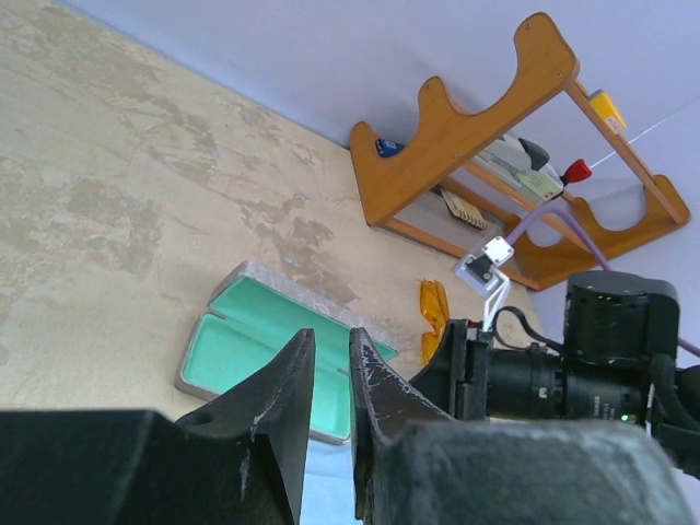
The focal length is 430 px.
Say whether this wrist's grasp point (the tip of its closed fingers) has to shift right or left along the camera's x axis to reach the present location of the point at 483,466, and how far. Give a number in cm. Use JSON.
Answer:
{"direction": "right", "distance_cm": 1.7}

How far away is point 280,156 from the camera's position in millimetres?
545

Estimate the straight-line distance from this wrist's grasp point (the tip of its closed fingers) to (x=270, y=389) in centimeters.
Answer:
6.0

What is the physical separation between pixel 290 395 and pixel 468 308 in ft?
2.006

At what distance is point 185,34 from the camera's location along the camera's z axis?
1.672 ft

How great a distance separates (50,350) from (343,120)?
1.667 feet

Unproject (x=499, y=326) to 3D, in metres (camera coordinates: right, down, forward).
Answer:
(0.238, 0.100, 0.703)

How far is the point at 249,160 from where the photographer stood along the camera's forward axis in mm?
502

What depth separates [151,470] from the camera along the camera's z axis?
0.109 feet

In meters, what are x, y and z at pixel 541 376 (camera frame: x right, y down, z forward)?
(0.140, 0.083, 0.317)

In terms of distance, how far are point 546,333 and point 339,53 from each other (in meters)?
0.643

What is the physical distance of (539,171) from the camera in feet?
2.119

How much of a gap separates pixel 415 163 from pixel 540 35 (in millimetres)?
194

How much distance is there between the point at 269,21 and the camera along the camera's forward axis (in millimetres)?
512

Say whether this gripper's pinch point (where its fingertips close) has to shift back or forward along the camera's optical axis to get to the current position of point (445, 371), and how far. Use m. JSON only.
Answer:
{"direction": "forward", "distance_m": 0.191}

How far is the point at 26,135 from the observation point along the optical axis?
0.339 m

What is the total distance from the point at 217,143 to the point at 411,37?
29.6 centimetres

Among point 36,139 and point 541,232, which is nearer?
point 36,139

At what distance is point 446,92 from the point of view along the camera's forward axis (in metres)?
0.543

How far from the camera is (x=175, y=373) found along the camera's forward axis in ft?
1.054

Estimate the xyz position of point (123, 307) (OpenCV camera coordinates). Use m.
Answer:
(-0.177, 0.032, 0.322)

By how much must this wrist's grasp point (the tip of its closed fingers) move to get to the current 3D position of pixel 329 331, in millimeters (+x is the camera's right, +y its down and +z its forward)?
(-14, 32, 221)

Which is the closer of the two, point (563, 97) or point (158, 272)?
point (158, 272)

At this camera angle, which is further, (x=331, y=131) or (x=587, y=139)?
(x=587, y=139)

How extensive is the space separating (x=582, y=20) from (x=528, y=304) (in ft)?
1.593

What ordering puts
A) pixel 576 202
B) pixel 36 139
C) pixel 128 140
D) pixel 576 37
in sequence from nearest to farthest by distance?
pixel 36 139, pixel 128 140, pixel 576 37, pixel 576 202

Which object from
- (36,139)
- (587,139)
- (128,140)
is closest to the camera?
(36,139)
